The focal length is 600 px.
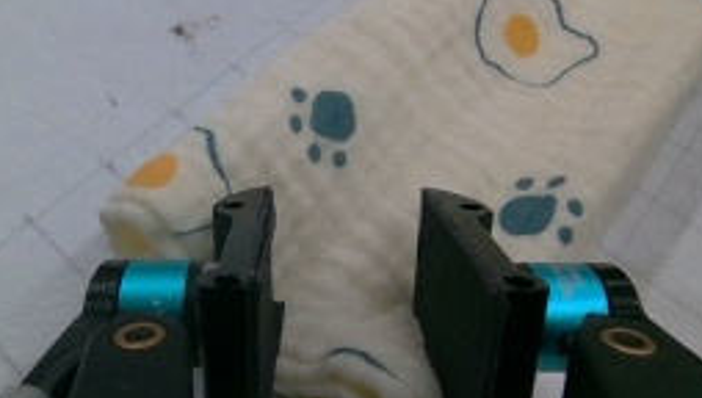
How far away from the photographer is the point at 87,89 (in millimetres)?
135

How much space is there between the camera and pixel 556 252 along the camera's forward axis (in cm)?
11.2

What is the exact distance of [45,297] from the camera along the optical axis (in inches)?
4.28

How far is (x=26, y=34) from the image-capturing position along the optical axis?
14.1cm

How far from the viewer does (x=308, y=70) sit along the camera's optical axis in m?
0.119

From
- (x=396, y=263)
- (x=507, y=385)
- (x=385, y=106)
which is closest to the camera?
(x=507, y=385)

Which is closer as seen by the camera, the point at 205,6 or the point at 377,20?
the point at 377,20

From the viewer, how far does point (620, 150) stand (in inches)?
5.21

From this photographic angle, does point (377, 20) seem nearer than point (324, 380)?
No

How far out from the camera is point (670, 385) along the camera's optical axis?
0.213 feet

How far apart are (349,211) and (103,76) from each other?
0.072 meters

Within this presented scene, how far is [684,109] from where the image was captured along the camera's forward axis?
0.161m

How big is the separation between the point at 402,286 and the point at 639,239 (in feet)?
0.214

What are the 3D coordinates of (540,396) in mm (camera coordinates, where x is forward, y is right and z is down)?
(98, 30, 32)

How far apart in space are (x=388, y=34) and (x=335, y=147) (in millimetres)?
33

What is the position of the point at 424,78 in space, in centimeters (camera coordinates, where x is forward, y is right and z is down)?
(13.3, 1.5, -2.6)

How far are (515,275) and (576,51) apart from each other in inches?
3.73

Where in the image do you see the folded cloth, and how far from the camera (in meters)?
(421, 158), 0.123 meters
